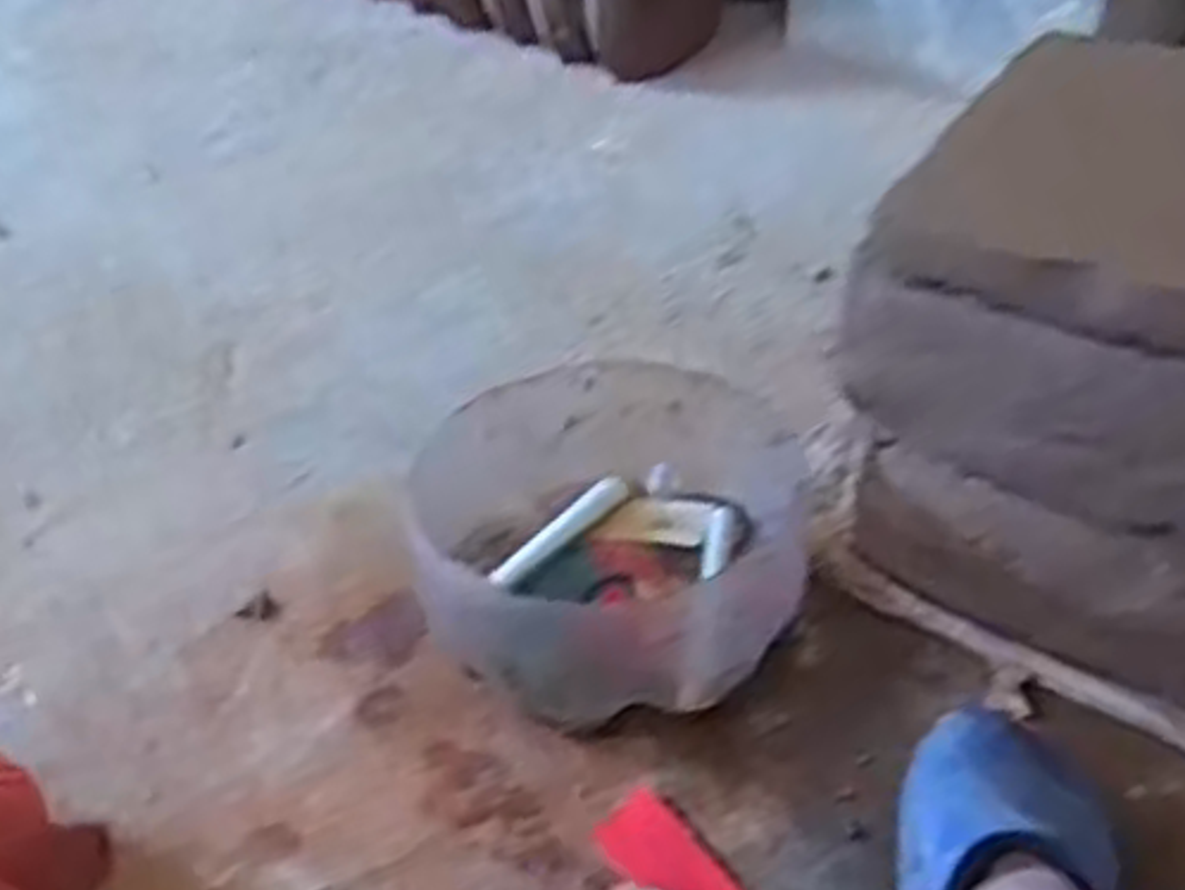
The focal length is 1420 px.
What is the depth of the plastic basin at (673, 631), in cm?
91.3
